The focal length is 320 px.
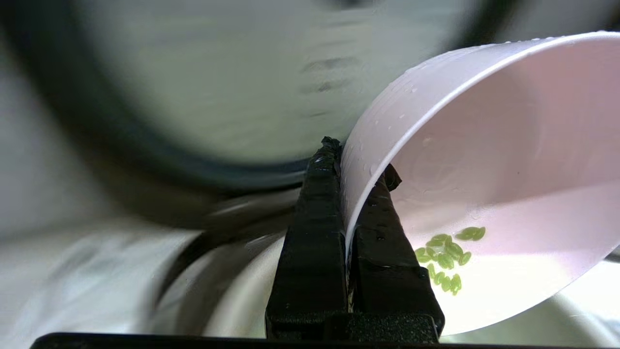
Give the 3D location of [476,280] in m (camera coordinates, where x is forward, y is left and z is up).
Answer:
(0.174, -0.091, -0.057)

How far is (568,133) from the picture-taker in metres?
0.146

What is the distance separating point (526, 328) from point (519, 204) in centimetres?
12.2

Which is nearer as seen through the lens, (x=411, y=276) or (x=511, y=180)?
(x=411, y=276)

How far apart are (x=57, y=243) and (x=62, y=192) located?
0.073 meters

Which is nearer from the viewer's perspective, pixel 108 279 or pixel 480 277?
pixel 480 277

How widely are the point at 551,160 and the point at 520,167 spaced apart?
14mm

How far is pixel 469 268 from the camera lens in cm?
17.8

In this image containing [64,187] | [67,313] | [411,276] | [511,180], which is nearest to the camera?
[411,276]

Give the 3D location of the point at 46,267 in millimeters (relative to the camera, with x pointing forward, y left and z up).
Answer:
(378, 326, -108)

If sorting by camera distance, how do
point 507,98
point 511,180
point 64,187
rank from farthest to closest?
point 64,187
point 511,180
point 507,98

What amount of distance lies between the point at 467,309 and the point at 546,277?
0.144 feet

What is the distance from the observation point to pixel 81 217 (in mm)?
400

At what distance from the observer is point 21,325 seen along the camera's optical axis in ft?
1.062

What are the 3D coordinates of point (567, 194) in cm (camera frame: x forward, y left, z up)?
(16.1, -13.2, -0.8)

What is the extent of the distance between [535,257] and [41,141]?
44.8 centimetres

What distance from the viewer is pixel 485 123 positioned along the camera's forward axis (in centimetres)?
15.7

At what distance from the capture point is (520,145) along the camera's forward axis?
0.163m

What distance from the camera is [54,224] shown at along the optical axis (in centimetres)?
39.1

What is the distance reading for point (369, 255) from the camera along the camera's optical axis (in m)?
0.083

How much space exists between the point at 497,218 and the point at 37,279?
48.0 centimetres

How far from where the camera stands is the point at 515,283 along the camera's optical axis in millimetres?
168
